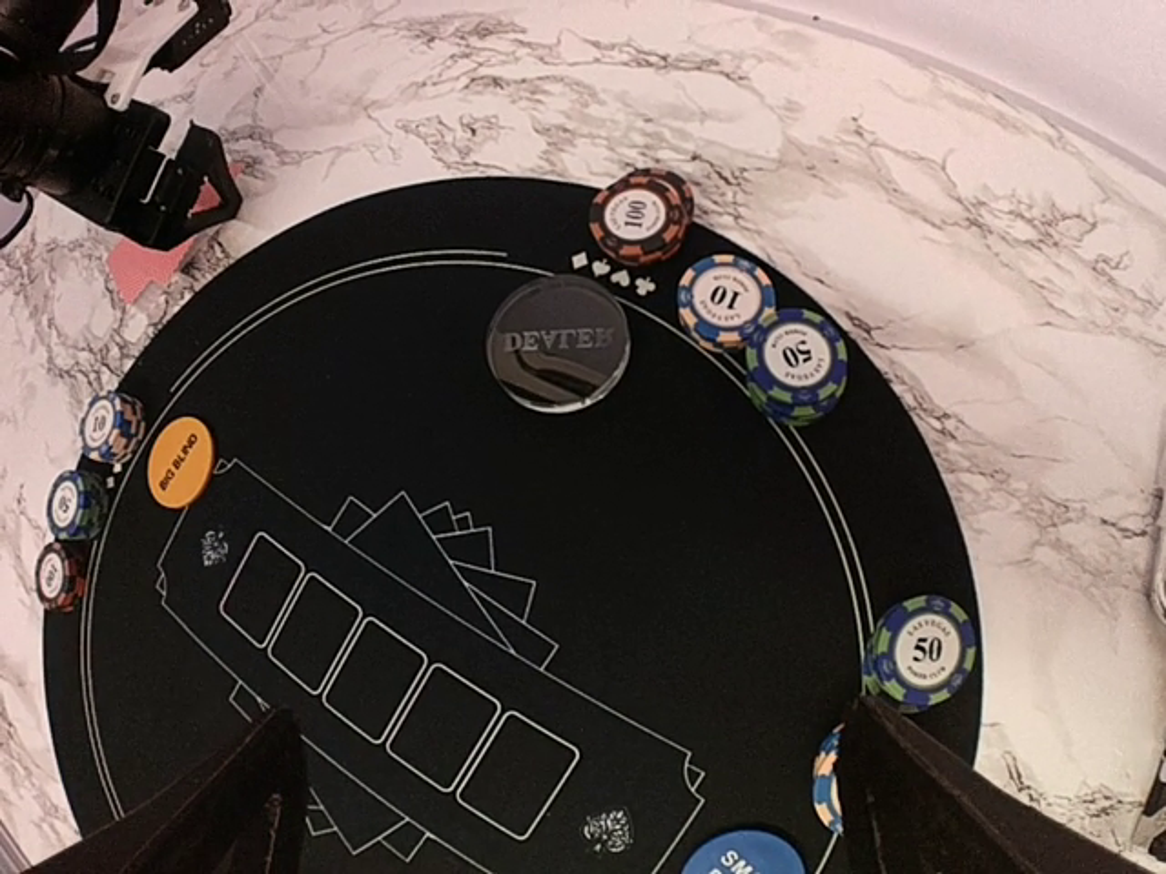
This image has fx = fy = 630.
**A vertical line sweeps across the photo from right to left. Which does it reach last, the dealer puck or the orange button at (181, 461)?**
the orange button

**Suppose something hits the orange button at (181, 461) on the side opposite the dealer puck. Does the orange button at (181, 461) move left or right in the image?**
right

